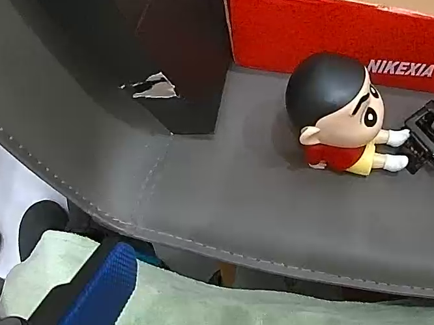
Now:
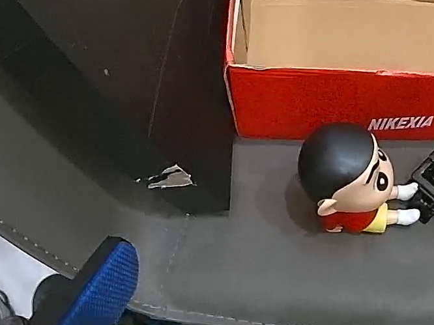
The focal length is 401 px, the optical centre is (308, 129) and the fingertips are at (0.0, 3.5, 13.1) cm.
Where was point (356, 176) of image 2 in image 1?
[343, 105]
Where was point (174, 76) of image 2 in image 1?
out of view
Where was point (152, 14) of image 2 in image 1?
out of view
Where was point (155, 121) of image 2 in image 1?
[145, 19]
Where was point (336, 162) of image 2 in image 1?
[325, 90]
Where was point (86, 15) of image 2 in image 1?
out of view
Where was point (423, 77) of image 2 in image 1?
[427, 19]
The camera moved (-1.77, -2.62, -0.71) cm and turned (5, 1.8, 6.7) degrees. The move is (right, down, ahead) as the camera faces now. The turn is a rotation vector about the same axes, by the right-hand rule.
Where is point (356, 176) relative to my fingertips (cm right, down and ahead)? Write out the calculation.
Same point in image 1: (343, 105)
Lens distortion: small
Without the rotation = (343, 105) rotated by (-5, -1.8, -6.7) degrees = (329, 137)
Shift in y = 137 − 176 = -39 px
Pixels from centre = 137 − 129 = 8 px
Depth = (focal length × move down − pixels from centre × move ahead) ÷ shift = (401 × (-2.62) − 8 × (-0.71)) ÷ (-39) = (-1050.62 − (-5.68)) ÷ (-39) = -1044.94 ÷ (-39) = 26.8 cm
Right of the camera = (x − centre x) × depth ÷ focal length = (356 − 308) × 26.8 ÷ 401 = 3.2 cm
Down from the camera = (y − centre y) × depth ÷ focal length = (176 − 129) × 26.8 ÷ 401 = 3.1 cm
Offset = (right, down, depth) − fingertips = (3.2, 3.1, 26.8) − (0.0, 3.5, 13.1) = (3.2, -0.4, 13.7) cm
Between the fingers? no
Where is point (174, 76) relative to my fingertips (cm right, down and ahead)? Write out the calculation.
Same point in image 1: out of view, so can't triangulate
Depth ≈ 25.9 cm
Right of the camera ≈ -9.1 cm
Down from the camera ≈ -3.6 cm
Offset = (right, down, depth) − fingertips = (-9.1, -3.6, 25.9) − (0.0, 3.5, 13.1) = (-9.1, -7.1, 12.8) cm
Between the fingers? no
